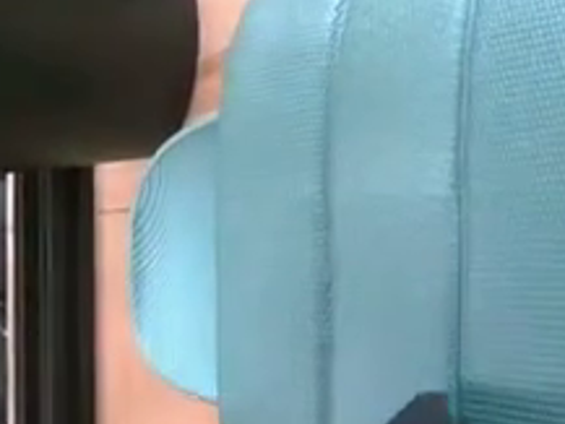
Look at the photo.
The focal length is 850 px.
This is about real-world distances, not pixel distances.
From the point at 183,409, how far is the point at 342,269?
~230 millimetres

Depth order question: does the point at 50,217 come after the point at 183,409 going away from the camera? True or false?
true

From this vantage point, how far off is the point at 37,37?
~298 millimetres

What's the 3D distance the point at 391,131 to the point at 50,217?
~359 millimetres

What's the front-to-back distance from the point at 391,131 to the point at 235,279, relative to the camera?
~24 millimetres

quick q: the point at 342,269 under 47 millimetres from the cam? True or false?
false

